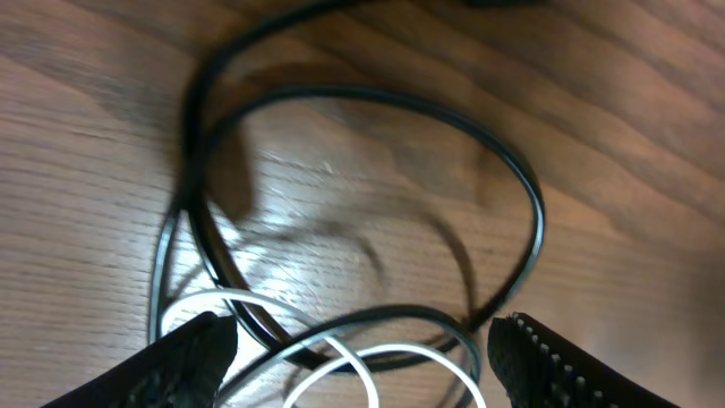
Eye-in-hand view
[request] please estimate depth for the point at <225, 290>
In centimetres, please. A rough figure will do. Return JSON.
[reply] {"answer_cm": 12}
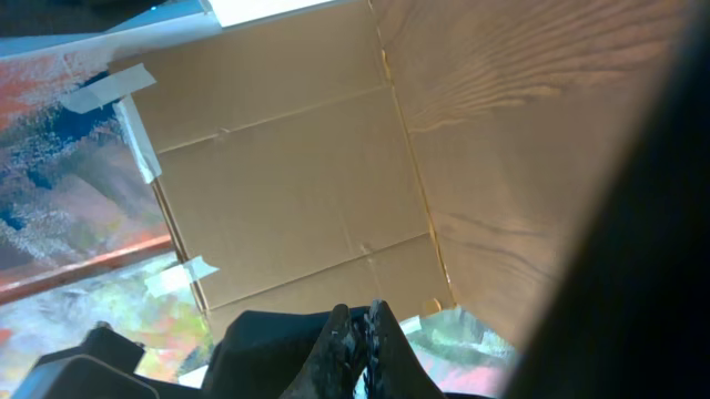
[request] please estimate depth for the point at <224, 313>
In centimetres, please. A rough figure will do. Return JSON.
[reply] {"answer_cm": 86}
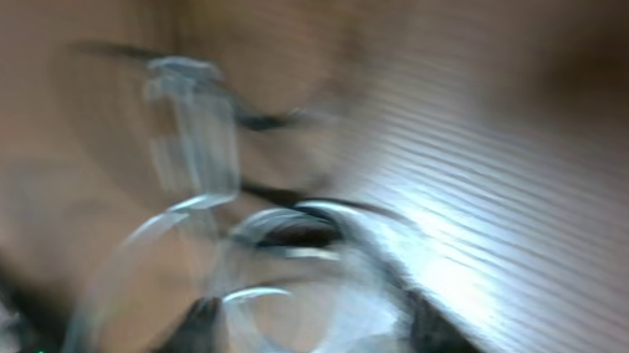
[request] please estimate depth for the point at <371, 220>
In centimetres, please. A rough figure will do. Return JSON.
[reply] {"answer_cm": 18}
